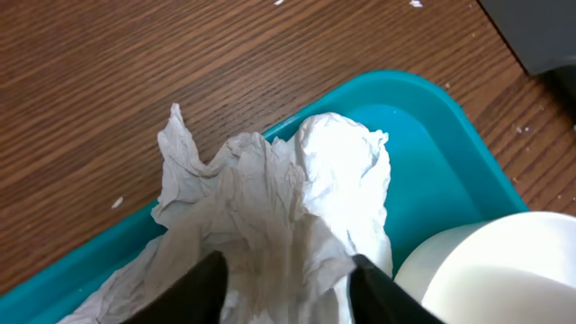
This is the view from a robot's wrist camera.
Operator: From the camera's view, is it false that the white cup at (490, 269) is to the right of the gripper?
(1) yes
(2) no
Robot: 2
Operator: In the camera image, which side of the white cup at (490, 269), left or right, is the one farther from the gripper?
(1) left
(2) right
Robot: 2
